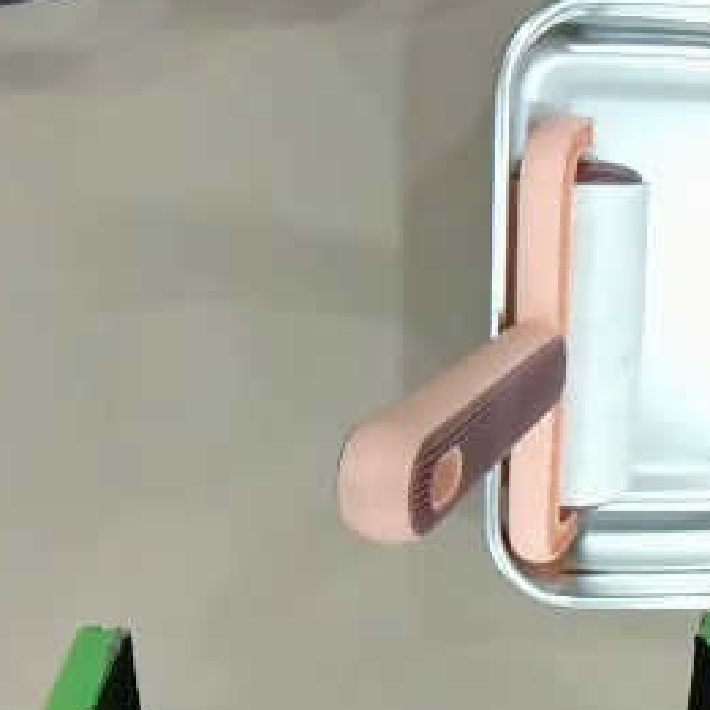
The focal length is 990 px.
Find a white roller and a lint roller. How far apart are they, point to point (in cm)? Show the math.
White roller: pixel (610, 213), depth ≈ 27.8 cm
Lint roller: pixel (545, 395), depth ≈ 25.6 cm
Difference in the image plane ≈ 5.6 cm
Depth difference = 27.8 - 25.6 = 2.2 cm
Straight-line distance = sqrt(difference in the image plane^2 + depth difference^2) = sqrt(5.6^2 + 2.2^2) = 6.0 cm
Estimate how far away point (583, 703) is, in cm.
37.2
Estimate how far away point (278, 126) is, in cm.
31.8
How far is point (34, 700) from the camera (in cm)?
37.9
